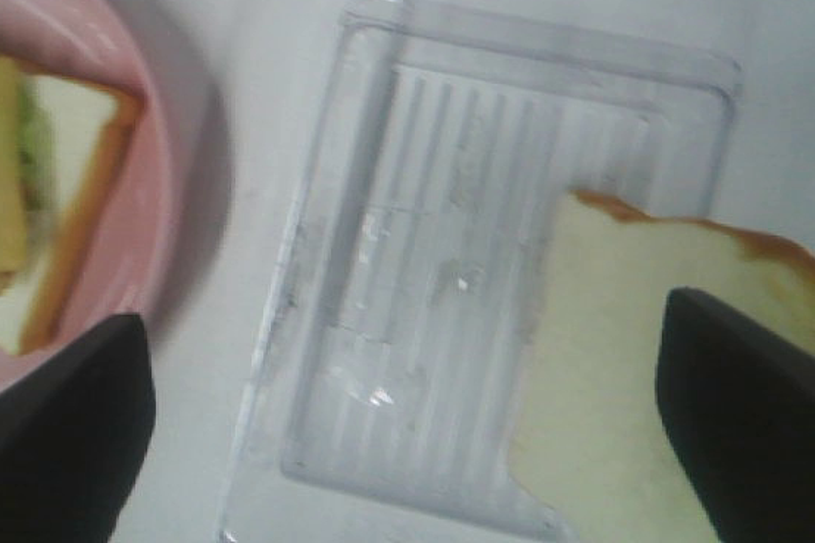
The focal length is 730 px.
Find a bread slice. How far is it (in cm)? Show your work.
Pixel: (91, 116)
Edge pixels: (3, 348), (87, 82)
Apparent span = sqrt((87 - 3)**2 + (348 - 82)**2) = 279 px
True span ~ 10.6 cm
Depth = focal length * true span / apparent span = 730 * 10.6 / 279 = 27.7 cm
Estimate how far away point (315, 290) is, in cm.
29.4
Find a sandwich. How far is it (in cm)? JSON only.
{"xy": [24, 144], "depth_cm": 27.9}
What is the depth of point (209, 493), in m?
0.299
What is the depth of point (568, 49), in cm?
28.6
